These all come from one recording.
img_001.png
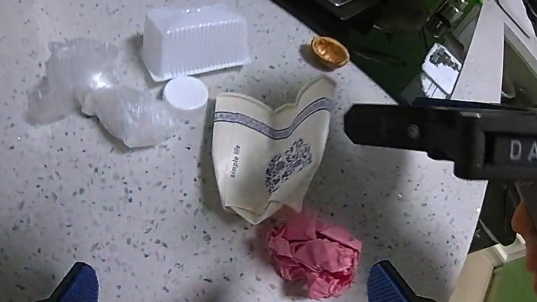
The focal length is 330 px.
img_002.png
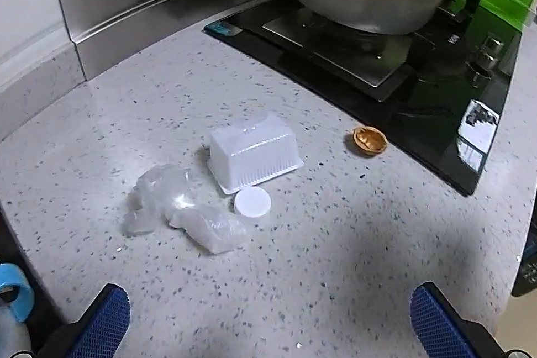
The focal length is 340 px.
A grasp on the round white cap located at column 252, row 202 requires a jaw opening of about 0.033 metres.
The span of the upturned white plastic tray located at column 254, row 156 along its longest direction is 0.082 metres.
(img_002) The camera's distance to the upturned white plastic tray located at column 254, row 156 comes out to 0.287 metres.
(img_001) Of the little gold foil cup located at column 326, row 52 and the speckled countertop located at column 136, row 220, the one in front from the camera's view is the speckled countertop.
